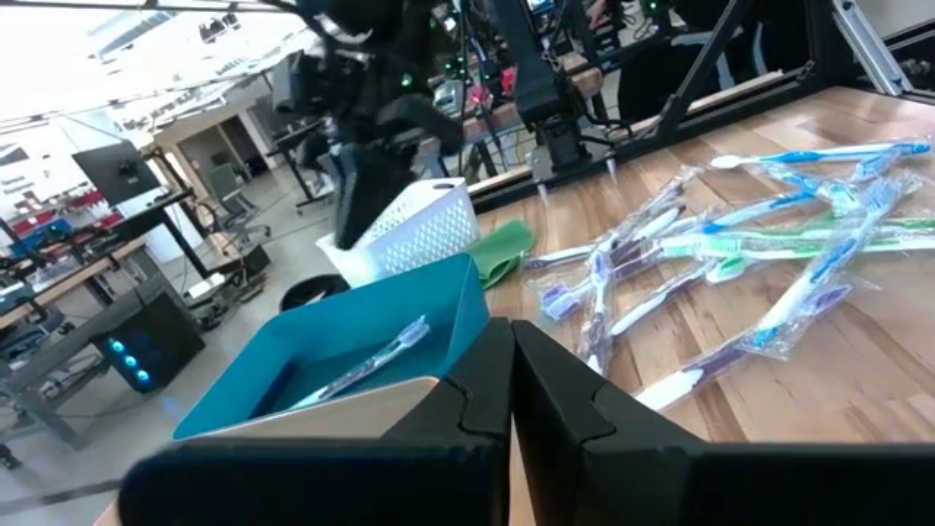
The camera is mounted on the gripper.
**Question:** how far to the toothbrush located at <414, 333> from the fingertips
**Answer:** About 15.0 inches.

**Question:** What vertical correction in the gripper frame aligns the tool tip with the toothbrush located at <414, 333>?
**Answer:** Down 6.8 inches.

